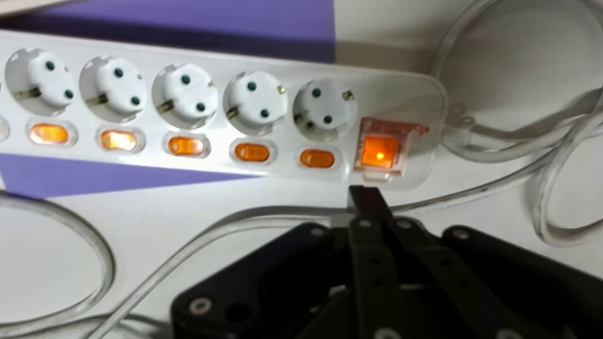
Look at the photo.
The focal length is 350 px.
- If you measured straight from the surface at (393, 155) to the surface at (578, 251) with a ruler, what would you get in inches?
= 8.2
- Next, the distance between the surface at (288, 201) and the white power strip located at (400, 89). [inches]
= 4.8
- I'd like the distance from the camera to the main switch located at (379, 152). [inches]
= 8.7
- What distance is the white power strip located at (400, 89) from the camera at in inches?
= 8.1
